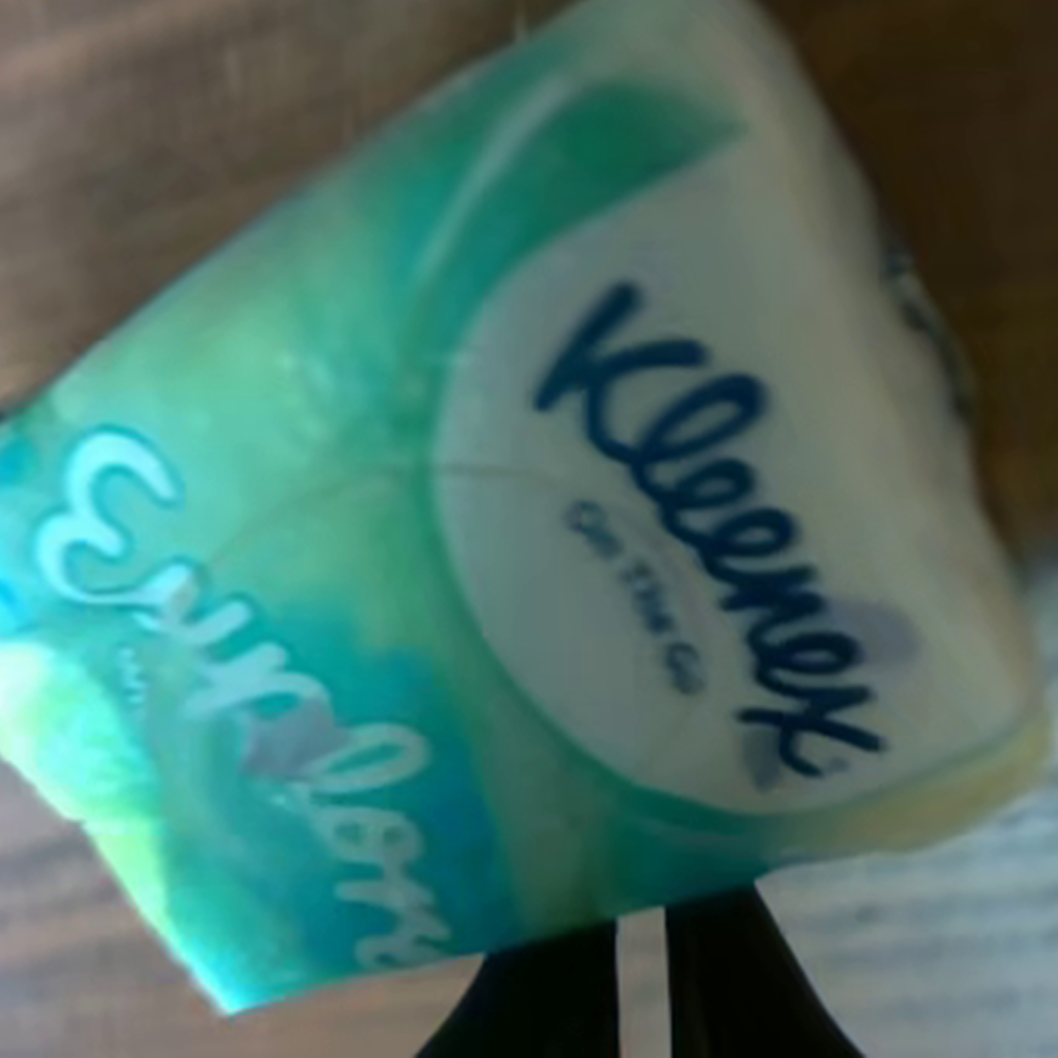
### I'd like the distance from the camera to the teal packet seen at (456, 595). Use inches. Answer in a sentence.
In camera coordinates, the teal packet seen at (456, 595) has a depth of 2.5 inches.

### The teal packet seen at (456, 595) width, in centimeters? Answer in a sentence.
The true width of the teal packet seen at (456, 595) is 7.3 centimeters.

